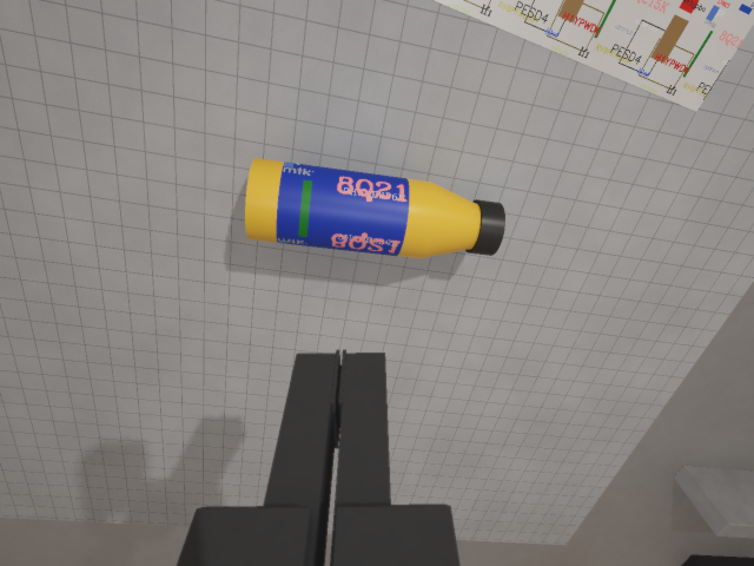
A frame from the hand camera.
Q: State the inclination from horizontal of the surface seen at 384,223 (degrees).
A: about 11 deg
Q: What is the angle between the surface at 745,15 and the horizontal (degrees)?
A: about 0 deg
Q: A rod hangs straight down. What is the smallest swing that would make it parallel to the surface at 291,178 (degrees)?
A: about 33 deg
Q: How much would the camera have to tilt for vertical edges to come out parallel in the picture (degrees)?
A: about 59 deg
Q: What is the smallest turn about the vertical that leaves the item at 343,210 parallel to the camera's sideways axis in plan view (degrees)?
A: about 9 deg
